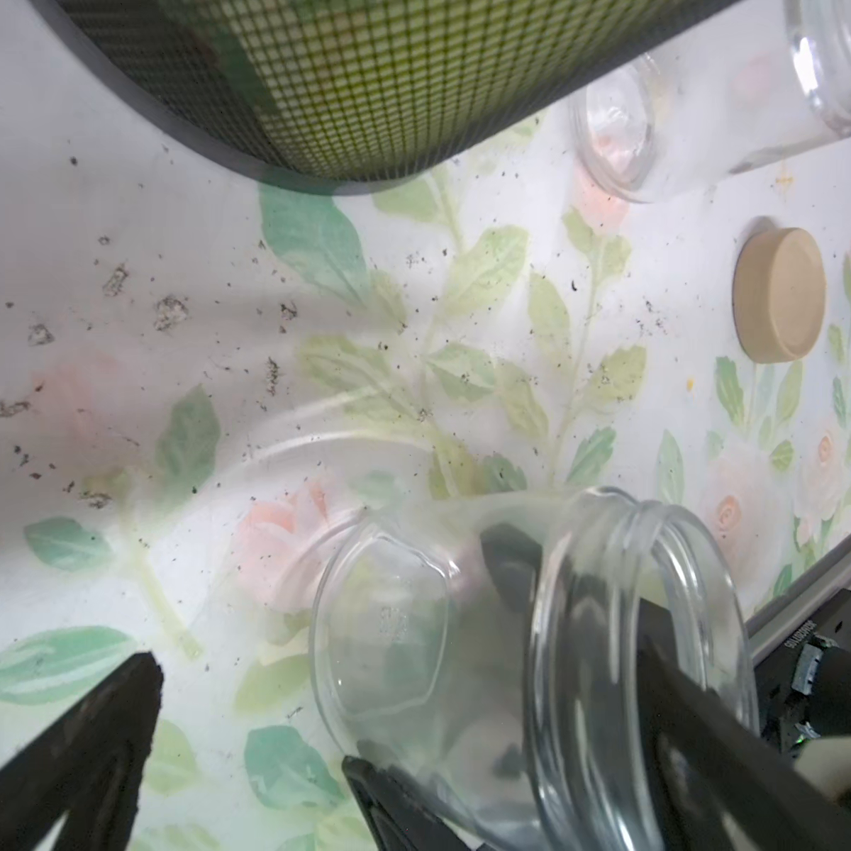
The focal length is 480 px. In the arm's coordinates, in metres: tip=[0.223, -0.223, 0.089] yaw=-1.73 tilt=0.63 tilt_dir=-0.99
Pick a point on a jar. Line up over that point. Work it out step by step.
Jar: pixel (779, 75)
Spot straight below the gripper: (287, 551)
Offset right in the picture ≈ 0.153 m
Offset up in the picture ≈ 0.154 m
Picture right, in the arm's axes = (cos(yaw), sin(yaw)) = (cos(-1.73), sin(-1.73)) = (-0.159, -0.987)
Picture up, in the arm's axes = (-sin(yaw), cos(yaw)) = (0.987, -0.159)
Move = offset right × picture right + offset up × picture up = 0.153 × (-0.159, -0.987) + 0.154 × (0.987, -0.159) = (0.128, -0.175) m
New position = tip + move = (0.223, -0.223) + (0.128, -0.175) = (0.351, -0.398) m
Distance to move = √(0.128² + (-0.175)²) = 0.217 m
Already lined up (within 0.02 m)? 0.217 ≥ 0.02, so no
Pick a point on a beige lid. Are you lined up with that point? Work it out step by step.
Beige lid: pixel (779, 267)
Spot straight below the gripper: (287, 551)
Offset right in the picture ≈ 0.313 m
Offset up in the picture ≈ 0.122 m
Picture right, in the arm's axes = (cos(yaw), sin(yaw)) = (cos(-1.73), sin(-1.73)) = (-0.159, -0.987)
Picture up, in the arm's axes = (-sin(yaw), cos(yaw)) = (0.987, -0.159)
Move = offset right × picture right + offset up × picture up = 0.313 × (-0.159, -0.987) + 0.122 × (0.987, -0.159) = (0.071, -0.328) m
New position = tip + move = (0.223, -0.223) + (0.071, -0.328) = (0.294, -0.551) m
Distance to move = √(0.071² + (-0.328)²) = 0.336 m
Lined up (within 0.02 m)? 0.336 ≥ 0.02, so no
